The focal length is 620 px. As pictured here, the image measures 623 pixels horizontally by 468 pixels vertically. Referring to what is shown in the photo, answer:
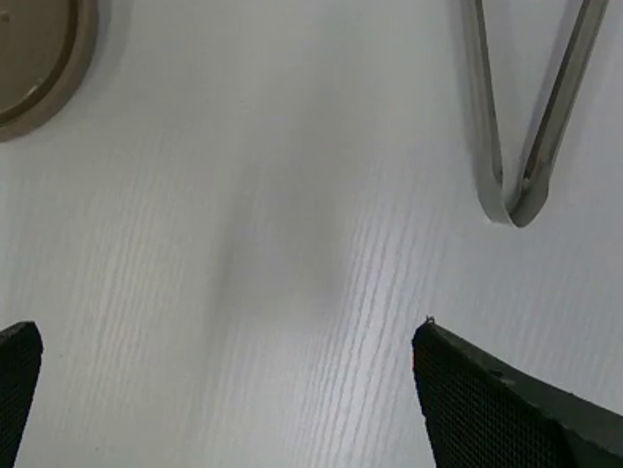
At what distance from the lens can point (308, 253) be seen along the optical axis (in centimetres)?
27.7

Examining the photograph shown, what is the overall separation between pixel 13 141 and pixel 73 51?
0.162ft

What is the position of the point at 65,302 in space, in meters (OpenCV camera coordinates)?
(-0.112, 0.031, 0.271)

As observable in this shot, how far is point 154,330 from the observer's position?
0.275 m

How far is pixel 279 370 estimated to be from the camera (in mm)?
279

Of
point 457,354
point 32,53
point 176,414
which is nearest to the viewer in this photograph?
point 457,354

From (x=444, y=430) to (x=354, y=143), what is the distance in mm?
165

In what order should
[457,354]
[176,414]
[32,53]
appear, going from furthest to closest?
[176,414]
[32,53]
[457,354]

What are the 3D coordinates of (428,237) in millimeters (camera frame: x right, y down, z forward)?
(51, 2, 280)

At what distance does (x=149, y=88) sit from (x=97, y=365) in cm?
12.8

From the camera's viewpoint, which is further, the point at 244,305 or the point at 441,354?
the point at 244,305

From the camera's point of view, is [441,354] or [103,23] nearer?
[441,354]

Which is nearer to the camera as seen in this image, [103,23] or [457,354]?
[457,354]

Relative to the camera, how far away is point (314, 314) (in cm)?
27.9

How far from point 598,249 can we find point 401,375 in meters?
0.101

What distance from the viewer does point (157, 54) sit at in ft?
0.880

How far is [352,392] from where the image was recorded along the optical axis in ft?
0.926

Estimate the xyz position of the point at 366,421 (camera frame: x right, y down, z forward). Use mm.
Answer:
(25, 85, 283)

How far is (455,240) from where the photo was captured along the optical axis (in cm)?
28.1

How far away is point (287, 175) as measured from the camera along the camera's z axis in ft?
0.901

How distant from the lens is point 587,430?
8.9 centimetres

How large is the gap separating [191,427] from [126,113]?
0.145 metres
